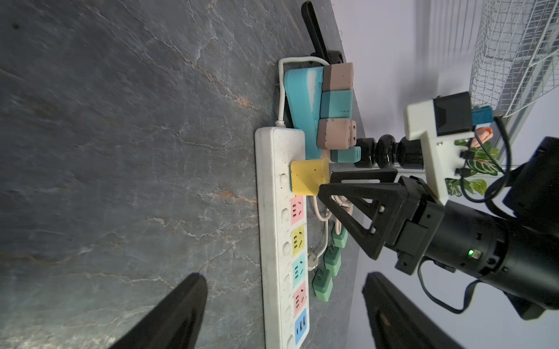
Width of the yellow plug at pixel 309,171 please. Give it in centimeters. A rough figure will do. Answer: About 5 cm.
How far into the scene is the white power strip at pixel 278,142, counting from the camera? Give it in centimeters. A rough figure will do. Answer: About 23 cm.
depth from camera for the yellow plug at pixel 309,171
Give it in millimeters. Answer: About 235 mm.
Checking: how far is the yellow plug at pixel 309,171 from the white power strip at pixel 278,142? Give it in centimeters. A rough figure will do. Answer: About 5 cm.
